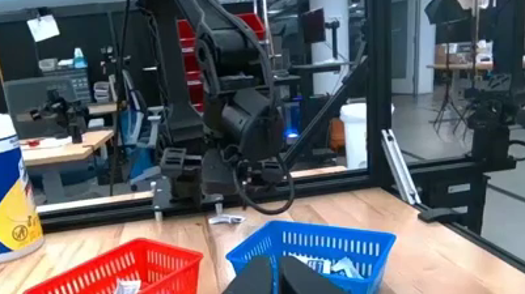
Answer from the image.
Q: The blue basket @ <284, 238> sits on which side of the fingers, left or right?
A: Right
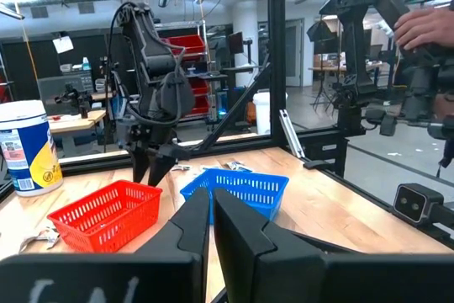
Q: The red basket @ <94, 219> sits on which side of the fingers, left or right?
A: Left
